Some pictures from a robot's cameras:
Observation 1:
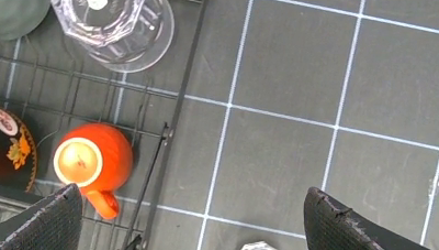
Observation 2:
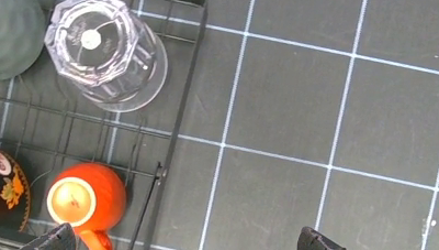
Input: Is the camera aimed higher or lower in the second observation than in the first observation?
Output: higher
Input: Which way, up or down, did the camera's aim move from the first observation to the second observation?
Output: up
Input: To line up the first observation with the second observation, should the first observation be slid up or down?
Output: down
